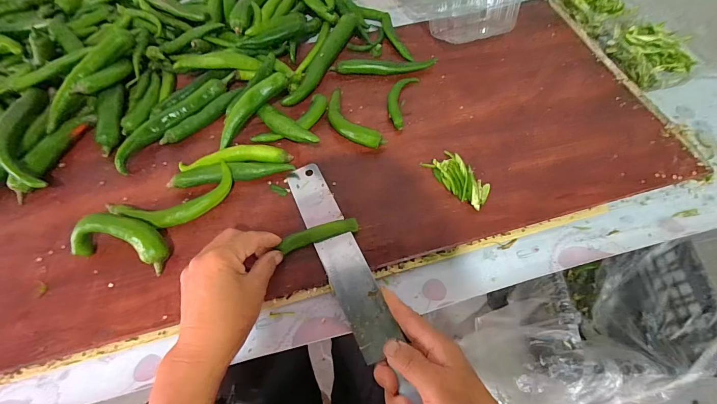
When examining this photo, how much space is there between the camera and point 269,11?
20.76 inches

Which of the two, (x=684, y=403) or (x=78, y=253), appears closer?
(x=78, y=253)

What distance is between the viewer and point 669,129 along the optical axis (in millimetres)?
437

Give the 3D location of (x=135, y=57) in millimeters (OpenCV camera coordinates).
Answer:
(-305, -197, 469)

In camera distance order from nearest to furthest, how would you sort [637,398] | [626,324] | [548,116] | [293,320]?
[293,320] < [548,116] < [637,398] < [626,324]

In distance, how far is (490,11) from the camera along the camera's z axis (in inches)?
20.47

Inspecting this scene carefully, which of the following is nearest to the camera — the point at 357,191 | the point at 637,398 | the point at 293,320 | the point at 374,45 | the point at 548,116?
the point at 293,320

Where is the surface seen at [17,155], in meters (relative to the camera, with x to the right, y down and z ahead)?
(-0.392, -0.053, 0.394)

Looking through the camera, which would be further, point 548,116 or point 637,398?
point 637,398

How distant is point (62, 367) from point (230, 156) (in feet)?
0.859

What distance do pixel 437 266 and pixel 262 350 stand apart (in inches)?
7.79

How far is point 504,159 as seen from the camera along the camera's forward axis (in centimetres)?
42.8

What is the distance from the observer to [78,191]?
1.340 feet

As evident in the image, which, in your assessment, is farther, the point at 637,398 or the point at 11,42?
the point at 637,398

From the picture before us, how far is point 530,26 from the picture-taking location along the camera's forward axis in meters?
0.538

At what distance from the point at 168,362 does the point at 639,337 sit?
0.889 m

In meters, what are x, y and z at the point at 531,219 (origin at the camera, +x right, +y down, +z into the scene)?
(0.198, 0.020, 0.392)

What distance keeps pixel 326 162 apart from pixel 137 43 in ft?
1.040

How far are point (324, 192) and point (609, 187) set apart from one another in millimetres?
338

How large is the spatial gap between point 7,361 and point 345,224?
349 millimetres

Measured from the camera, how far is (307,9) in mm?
555

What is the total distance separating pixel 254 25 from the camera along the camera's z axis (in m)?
0.504

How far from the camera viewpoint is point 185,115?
1.452 feet
